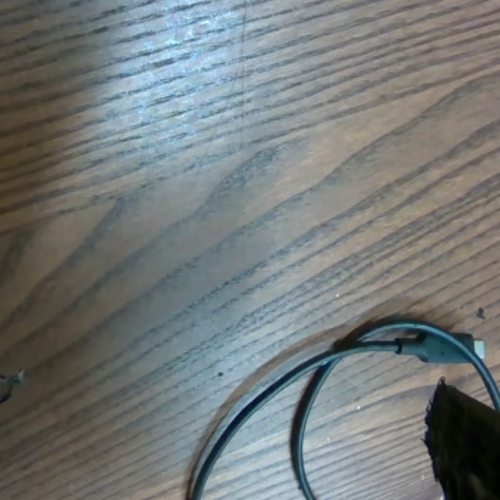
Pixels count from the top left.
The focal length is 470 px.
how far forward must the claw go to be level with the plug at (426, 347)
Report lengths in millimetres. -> 87mm
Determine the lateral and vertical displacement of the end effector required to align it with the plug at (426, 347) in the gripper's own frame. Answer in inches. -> 3.7in to the right, 2.2in down
